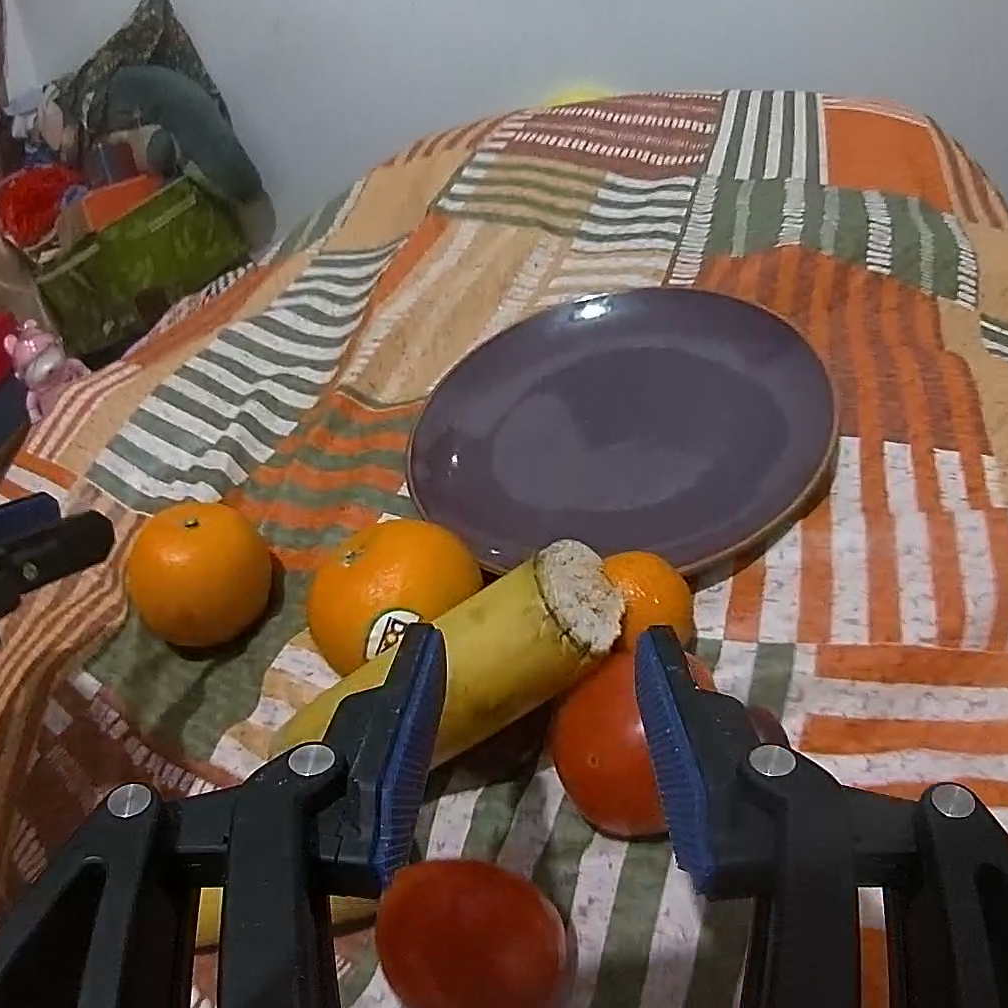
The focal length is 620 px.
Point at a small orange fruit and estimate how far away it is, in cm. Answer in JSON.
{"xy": [394, 574], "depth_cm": 19.1}
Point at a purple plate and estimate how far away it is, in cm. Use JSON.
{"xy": [666, 421], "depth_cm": 27.4}
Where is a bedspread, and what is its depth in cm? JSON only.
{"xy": [1005, 606], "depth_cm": 16.3}
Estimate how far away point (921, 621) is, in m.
0.169
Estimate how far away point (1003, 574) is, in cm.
16.7
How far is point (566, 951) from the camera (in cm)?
11.7
